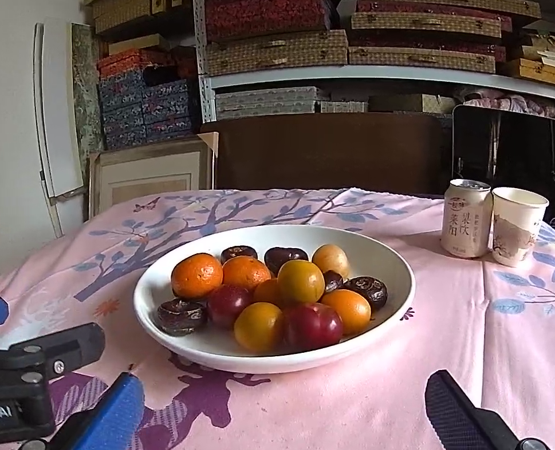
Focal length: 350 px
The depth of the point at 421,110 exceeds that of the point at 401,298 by 34.3 inches.
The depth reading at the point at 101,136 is 62.1 inches.
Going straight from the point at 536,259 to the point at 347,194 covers 14.3 inches.
